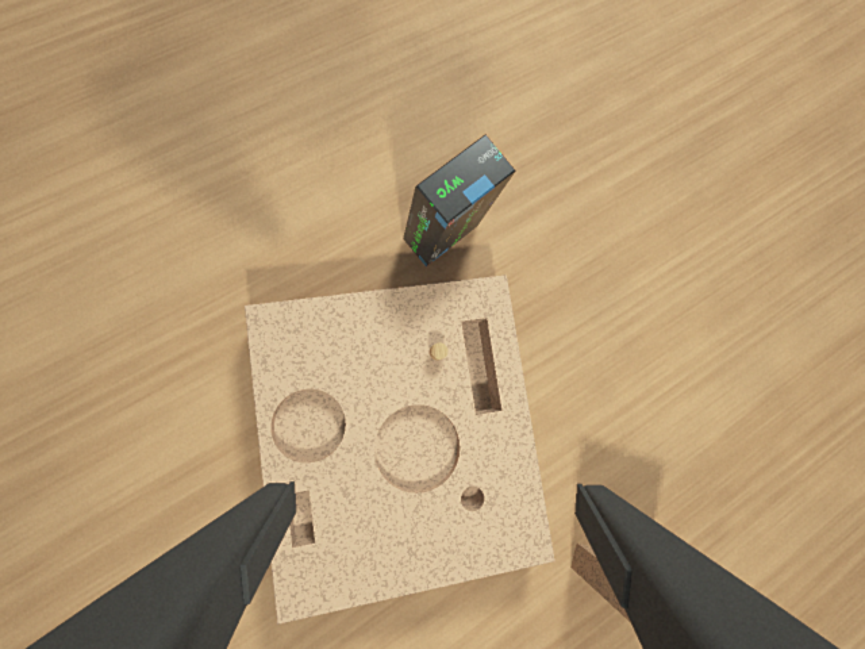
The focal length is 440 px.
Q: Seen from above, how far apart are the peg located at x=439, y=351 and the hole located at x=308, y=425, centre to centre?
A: 7.3 centimetres
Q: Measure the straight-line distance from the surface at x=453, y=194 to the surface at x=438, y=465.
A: 13.5 centimetres
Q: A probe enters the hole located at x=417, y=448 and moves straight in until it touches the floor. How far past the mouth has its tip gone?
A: 0.6 centimetres
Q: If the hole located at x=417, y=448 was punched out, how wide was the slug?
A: 4.3 centimetres
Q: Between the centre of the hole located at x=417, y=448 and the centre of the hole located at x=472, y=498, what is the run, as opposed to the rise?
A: 3.8 centimetres
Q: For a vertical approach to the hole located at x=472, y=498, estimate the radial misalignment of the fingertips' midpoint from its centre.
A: 4.4 centimetres
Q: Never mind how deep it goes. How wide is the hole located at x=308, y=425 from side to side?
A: 3.6 centimetres
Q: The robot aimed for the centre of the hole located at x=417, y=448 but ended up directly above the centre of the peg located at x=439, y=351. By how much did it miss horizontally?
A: 4.9 centimetres
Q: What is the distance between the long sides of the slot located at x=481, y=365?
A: 1.4 centimetres
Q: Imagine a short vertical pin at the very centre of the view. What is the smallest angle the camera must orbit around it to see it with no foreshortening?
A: 79 degrees
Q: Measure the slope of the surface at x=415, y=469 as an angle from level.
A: 0 degrees
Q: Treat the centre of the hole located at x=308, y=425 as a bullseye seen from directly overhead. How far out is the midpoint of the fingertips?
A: 4.8 centimetres
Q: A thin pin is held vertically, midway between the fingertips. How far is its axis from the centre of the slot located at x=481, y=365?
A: 5.6 centimetres
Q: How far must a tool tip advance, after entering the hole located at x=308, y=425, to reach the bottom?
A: 0.8 centimetres
